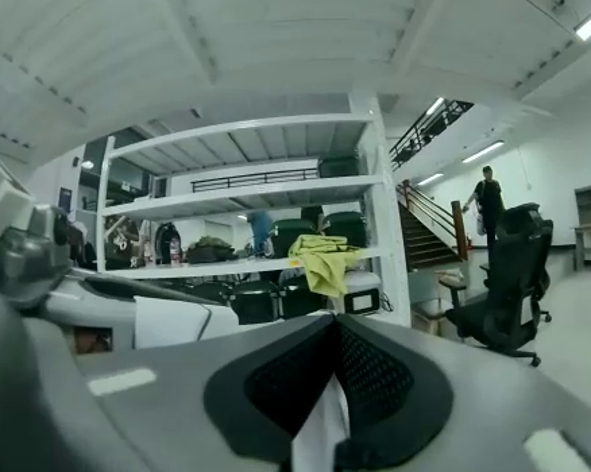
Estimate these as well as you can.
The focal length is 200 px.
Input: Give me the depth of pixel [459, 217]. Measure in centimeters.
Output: Somewhere near 322 centimeters.
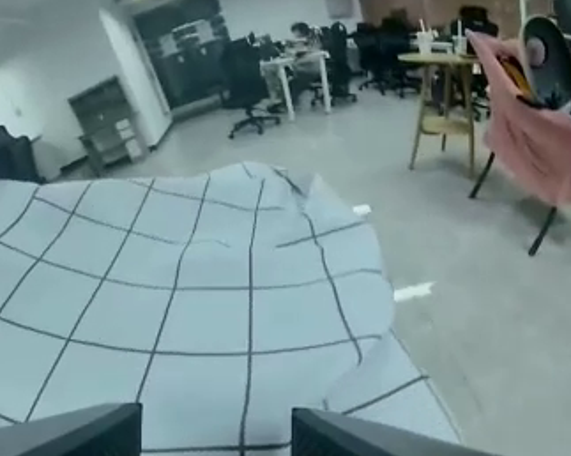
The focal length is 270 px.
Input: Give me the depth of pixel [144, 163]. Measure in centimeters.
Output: Somewhere near 338 centimeters.
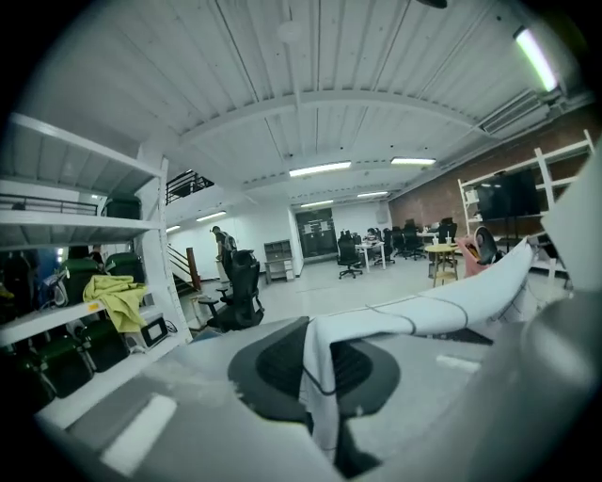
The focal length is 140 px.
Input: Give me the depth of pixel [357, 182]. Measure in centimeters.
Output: Somewhere near 435 centimeters.
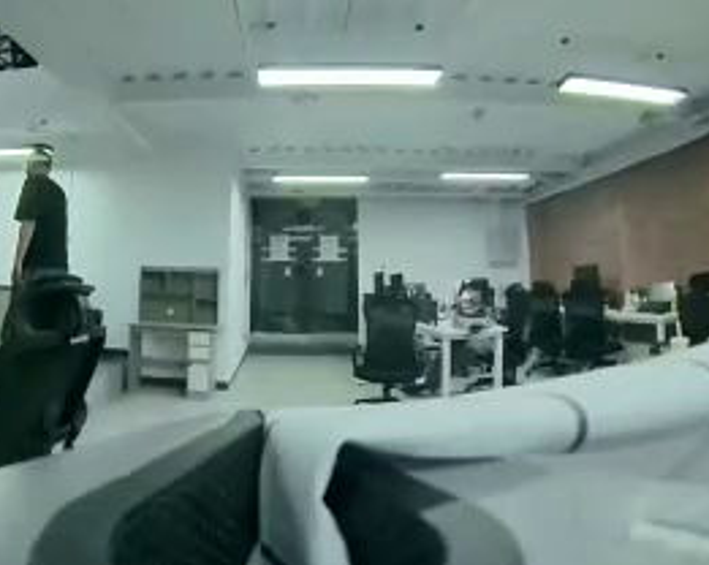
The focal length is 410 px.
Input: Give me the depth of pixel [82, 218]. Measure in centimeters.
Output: Somewhere near 379 centimeters.
